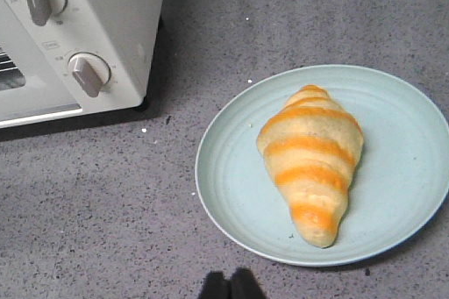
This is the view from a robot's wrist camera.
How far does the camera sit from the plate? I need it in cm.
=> 33.4
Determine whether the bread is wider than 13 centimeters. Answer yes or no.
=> No.
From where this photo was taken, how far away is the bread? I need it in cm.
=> 32.2
